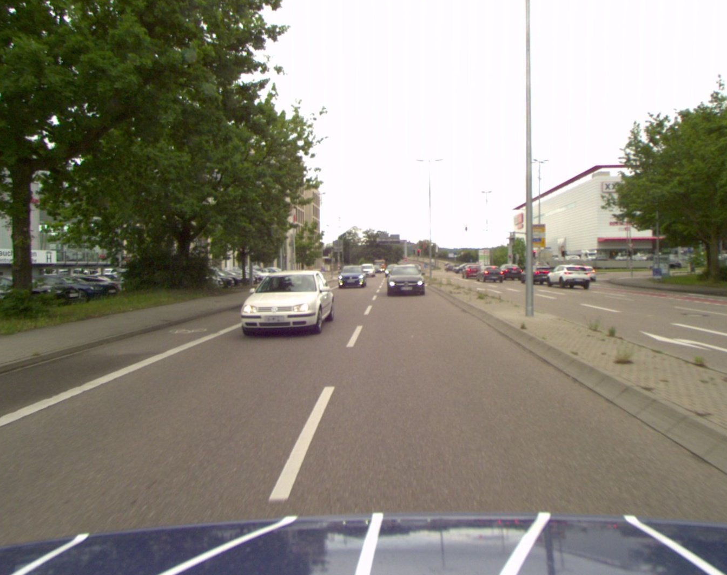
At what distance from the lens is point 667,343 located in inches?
389

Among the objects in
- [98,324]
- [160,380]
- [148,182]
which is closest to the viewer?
[160,380]

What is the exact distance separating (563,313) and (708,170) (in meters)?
22.2

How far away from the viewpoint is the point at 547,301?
2063 centimetres

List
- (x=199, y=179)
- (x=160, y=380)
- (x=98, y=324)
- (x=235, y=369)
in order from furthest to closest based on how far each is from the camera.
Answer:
(x=199, y=179), (x=98, y=324), (x=235, y=369), (x=160, y=380)

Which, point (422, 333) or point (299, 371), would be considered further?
point (422, 333)

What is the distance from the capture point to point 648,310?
17334mm

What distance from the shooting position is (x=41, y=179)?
15.2 meters

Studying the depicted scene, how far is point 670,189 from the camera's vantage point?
105 feet

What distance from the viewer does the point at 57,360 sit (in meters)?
9.19

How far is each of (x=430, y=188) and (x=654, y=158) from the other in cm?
1658

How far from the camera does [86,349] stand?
10.1 m

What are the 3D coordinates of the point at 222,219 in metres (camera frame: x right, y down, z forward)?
(-5.77, -2.84, 20.41)

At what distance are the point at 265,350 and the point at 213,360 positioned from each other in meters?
1.19

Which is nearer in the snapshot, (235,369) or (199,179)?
(235,369)

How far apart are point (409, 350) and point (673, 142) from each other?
36.6 metres

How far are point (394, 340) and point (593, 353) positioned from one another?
13.6 feet

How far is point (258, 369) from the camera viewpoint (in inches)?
321

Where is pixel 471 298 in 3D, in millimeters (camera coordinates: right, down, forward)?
(4265, 404, 19066)

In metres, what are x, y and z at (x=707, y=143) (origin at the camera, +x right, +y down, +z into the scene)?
(22.86, -9.53, 31.46)

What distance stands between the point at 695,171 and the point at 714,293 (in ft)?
25.4

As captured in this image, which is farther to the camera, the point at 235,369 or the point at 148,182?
the point at 148,182

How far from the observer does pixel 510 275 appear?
48.1 meters
